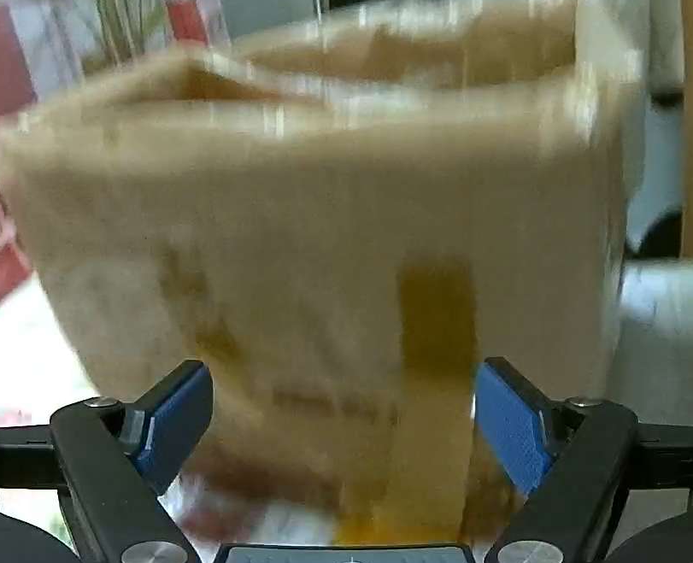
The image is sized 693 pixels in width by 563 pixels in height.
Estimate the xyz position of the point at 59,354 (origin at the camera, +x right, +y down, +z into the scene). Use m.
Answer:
(-0.261, 0.070, 0.539)

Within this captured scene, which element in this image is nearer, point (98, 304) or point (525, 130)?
point (525, 130)

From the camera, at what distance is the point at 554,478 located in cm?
7.4

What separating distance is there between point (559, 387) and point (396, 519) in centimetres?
7.5

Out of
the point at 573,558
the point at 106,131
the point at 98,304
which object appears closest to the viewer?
the point at 573,558

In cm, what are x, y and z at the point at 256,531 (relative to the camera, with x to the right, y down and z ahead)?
(-5.1, 14.3, 34.1)

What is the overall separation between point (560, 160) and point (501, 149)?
0.018 m

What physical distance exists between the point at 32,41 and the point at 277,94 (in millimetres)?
731

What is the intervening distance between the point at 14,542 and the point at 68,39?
42.72 inches

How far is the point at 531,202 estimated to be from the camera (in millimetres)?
185

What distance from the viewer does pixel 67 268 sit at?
300mm

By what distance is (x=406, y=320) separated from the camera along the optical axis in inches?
9.01

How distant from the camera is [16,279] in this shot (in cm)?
101.6

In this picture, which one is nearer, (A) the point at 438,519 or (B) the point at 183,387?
(B) the point at 183,387

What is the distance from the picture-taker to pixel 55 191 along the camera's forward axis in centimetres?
26.7

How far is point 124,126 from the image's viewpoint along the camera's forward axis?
231 millimetres

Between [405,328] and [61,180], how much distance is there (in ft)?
0.533

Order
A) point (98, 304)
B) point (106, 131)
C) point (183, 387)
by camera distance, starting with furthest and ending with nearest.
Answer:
1. point (98, 304)
2. point (106, 131)
3. point (183, 387)

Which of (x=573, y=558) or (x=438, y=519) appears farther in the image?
(x=438, y=519)

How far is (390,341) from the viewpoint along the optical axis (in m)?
0.237

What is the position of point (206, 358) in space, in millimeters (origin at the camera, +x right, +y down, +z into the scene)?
(-65, 36, 290)

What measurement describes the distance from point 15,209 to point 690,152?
0.580m

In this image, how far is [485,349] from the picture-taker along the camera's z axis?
223 millimetres
